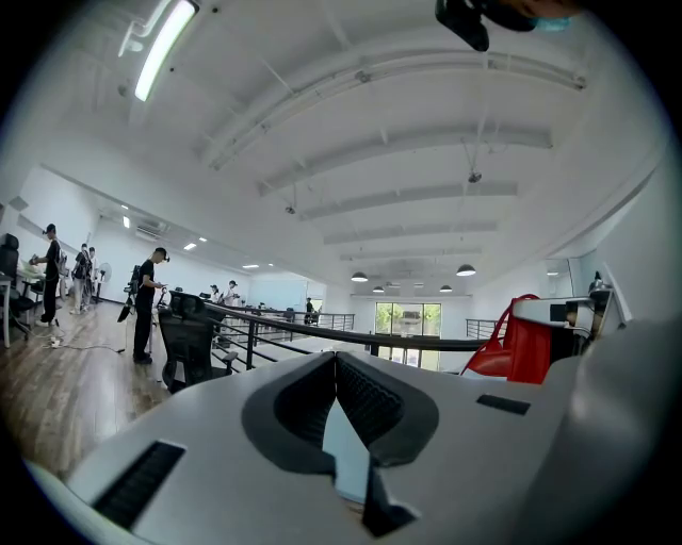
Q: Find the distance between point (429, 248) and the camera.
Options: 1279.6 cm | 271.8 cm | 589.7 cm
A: 589.7 cm
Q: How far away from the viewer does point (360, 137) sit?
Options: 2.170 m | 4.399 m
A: 2.170 m
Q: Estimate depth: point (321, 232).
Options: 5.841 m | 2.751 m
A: 5.841 m
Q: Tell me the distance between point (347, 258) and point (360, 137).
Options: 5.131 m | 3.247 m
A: 5.131 m
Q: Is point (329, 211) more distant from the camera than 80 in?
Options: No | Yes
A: Yes
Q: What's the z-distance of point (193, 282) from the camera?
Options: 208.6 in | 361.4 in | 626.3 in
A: 208.6 in
